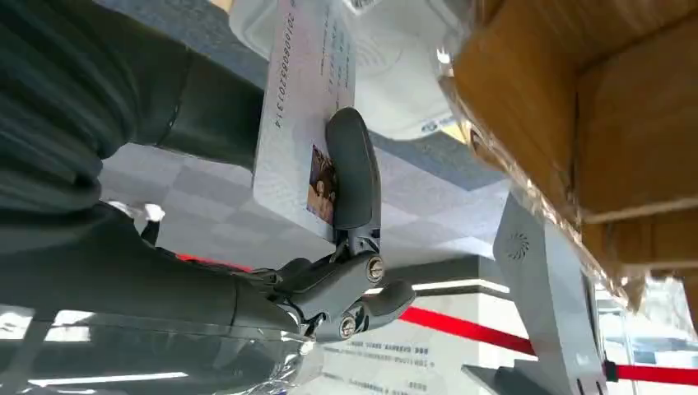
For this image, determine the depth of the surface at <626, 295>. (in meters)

0.12 meters

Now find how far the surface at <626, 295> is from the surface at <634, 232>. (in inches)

1 inch

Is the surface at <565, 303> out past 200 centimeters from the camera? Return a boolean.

False

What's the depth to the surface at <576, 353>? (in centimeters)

103 centimeters

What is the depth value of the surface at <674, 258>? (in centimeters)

10 centimeters

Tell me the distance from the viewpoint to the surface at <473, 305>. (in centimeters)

310 centimeters

